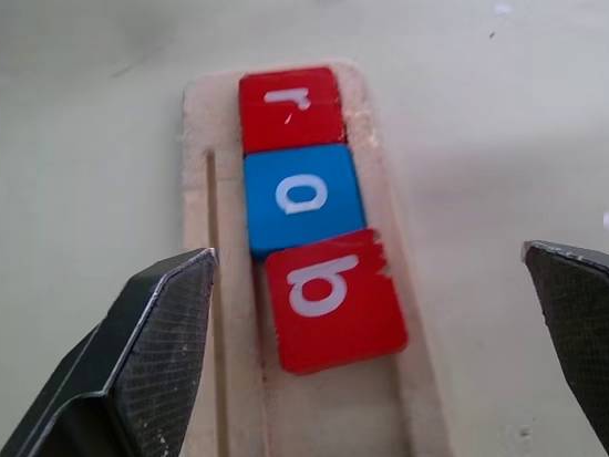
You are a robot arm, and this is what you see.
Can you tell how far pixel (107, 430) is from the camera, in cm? 5.8 cm, roughly.
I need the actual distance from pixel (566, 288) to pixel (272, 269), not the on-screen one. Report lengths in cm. Roughly 6.6 cm in a straight line.
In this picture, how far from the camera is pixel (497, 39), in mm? Approximately 162 mm.
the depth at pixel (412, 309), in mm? Somewhere near 111 mm.
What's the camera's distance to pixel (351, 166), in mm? I'd say 128 mm.
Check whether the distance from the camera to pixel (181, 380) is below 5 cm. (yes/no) no
